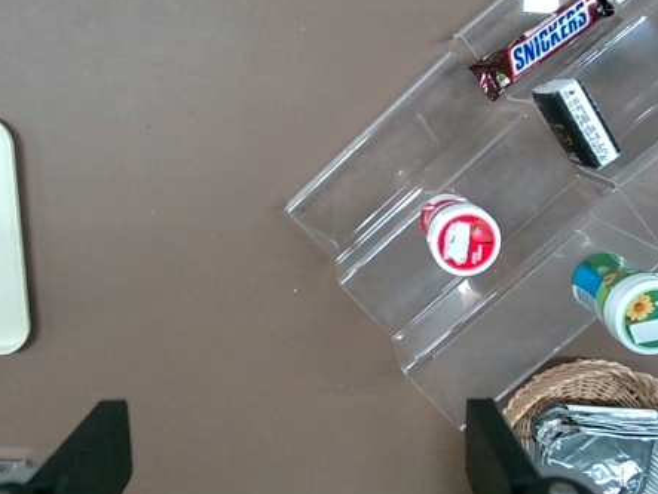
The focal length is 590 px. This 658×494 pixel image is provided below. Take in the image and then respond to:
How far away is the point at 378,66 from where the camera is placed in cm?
57.5

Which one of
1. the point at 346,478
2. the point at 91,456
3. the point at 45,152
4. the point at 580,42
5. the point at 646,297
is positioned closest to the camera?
the point at 91,456

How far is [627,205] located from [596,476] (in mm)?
271

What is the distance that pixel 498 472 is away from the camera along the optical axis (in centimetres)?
11.6

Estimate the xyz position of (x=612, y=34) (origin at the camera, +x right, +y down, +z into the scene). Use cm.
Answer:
(26.4, -19.8, 53.4)

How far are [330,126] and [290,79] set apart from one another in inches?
2.45

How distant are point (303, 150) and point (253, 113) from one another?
0.063 m

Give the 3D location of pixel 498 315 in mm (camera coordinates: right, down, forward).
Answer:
(150, 60, 527)

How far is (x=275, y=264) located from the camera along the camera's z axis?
627 mm

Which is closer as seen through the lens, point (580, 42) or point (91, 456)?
point (91, 456)

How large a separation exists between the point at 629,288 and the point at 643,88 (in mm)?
293

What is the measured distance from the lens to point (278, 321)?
64.2cm

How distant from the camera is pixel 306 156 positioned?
23.53 inches

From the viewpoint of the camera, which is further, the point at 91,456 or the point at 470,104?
the point at 470,104

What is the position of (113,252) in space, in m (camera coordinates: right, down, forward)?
(-0.227, 0.006, 0.629)

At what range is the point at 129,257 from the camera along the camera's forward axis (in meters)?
0.630

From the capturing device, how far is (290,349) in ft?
2.132

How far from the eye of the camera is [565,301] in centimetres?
52.3

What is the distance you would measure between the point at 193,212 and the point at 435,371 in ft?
0.951

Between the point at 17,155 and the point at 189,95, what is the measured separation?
0.189m

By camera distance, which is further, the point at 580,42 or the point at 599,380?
the point at 599,380

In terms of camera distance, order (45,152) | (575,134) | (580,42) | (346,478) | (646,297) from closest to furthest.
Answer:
(646,297)
(575,134)
(580,42)
(45,152)
(346,478)

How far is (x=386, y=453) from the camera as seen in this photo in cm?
68.0
